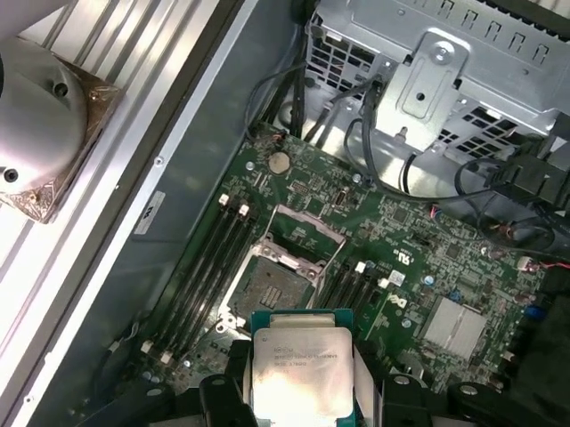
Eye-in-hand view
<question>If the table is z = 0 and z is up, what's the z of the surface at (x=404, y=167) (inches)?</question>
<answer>around 0.0 inches</answer>
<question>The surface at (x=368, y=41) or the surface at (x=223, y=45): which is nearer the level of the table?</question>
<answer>the surface at (x=368, y=41)</answer>
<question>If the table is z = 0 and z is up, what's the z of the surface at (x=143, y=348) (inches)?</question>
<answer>around 1.5 inches</answer>
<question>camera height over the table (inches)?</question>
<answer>around 13.6 inches</answer>
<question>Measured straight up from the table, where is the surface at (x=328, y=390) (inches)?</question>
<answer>around 7.6 inches</answer>
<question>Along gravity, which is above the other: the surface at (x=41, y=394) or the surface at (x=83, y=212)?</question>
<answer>the surface at (x=41, y=394)</answer>
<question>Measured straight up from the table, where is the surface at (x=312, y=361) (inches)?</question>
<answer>around 7.5 inches</answer>
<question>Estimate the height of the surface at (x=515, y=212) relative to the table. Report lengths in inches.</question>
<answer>around 0.7 inches</answer>
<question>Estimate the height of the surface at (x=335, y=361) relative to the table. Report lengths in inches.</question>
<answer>around 7.5 inches</answer>
